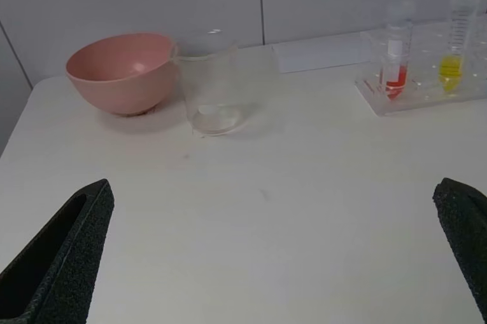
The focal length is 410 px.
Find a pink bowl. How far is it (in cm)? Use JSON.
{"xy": [134, 84], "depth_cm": 49.7}
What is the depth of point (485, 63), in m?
0.511
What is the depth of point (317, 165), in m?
0.453
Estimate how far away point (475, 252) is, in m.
0.100
